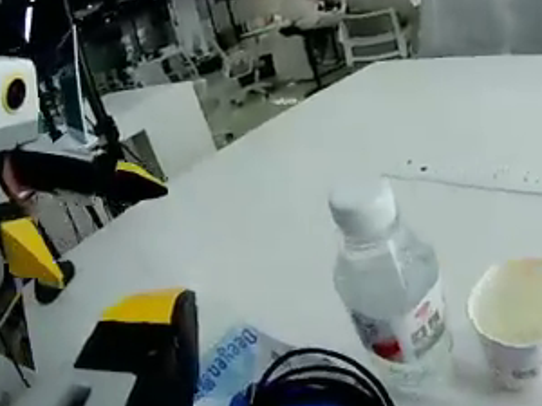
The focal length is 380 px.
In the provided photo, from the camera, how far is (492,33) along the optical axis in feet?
3.02

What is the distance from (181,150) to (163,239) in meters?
1.73

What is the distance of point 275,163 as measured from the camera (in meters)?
0.72

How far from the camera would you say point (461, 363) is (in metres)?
0.26

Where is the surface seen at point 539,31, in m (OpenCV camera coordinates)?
(0.754, -0.481, 0.809)

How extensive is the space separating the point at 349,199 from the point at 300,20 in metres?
3.64

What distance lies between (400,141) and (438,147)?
0.251 feet

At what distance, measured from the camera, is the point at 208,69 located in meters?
5.19

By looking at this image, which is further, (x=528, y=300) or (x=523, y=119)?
(x=523, y=119)

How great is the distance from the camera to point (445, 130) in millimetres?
590

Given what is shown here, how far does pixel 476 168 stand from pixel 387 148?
17.5cm

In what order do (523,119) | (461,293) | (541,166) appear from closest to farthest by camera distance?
(461,293) < (541,166) < (523,119)

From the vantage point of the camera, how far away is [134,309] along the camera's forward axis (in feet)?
0.33

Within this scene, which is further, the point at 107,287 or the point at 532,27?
the point at 532,27

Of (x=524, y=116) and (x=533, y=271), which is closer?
(x=533, y=271)

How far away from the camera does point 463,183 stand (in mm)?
452

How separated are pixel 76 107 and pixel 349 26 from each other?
2.53 meters

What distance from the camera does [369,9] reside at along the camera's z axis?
2.59 m

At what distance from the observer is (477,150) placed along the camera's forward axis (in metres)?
0.50

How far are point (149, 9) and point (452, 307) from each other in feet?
21.03

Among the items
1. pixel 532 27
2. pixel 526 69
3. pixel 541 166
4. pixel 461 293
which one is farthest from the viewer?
pixel 532 27

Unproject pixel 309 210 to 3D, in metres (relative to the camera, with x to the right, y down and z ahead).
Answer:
(0.055, 0.010, 0.539)

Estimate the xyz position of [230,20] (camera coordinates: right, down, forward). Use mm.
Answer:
(-762, -2750, 5461)
